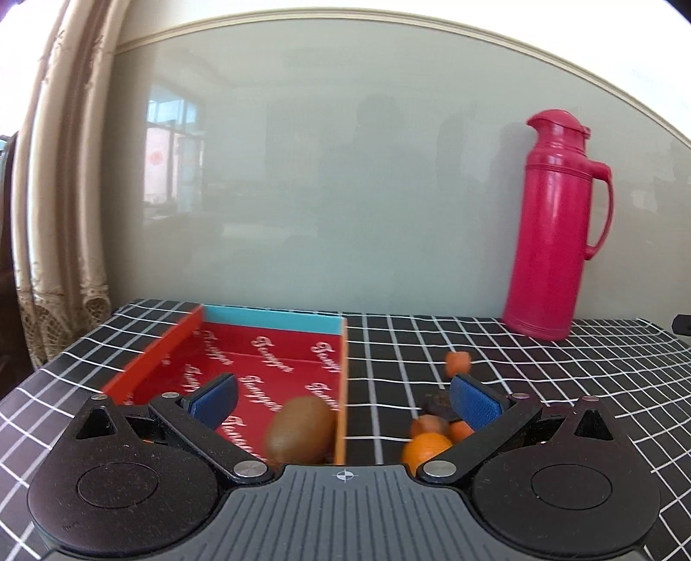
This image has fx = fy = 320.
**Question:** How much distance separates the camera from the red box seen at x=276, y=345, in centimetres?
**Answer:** 36.1 centimetres

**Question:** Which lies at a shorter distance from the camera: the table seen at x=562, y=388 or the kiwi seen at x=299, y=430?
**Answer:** the kiwi

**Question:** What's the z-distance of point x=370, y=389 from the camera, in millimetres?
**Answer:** 324 millimetres

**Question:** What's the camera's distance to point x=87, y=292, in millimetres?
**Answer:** 474 millimetres

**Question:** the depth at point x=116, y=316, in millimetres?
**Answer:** 422 millimetres

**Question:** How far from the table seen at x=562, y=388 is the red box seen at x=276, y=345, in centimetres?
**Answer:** 35.3 centimetres

